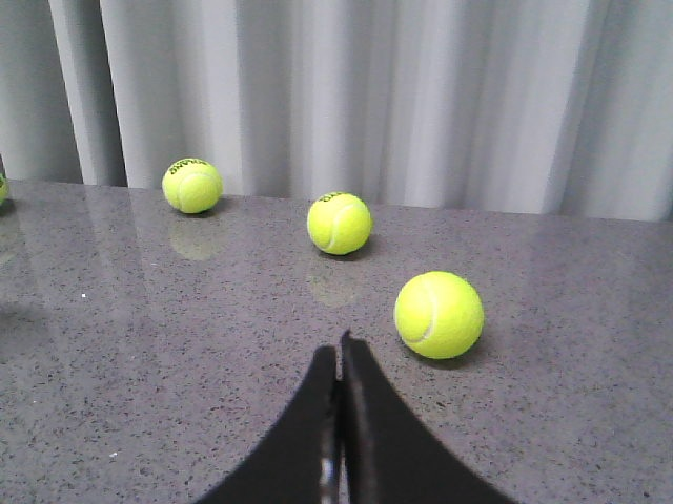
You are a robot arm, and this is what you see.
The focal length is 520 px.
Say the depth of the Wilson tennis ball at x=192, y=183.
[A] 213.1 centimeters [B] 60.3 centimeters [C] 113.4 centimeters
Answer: [B] 60.3 centimeters
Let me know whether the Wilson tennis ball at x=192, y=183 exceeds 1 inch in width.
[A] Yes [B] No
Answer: [A] Yes
